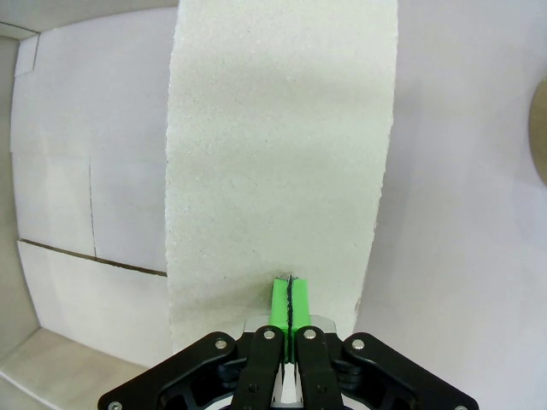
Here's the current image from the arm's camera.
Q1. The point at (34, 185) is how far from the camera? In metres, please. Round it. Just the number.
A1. 0.25

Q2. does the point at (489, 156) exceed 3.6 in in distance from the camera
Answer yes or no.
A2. yes

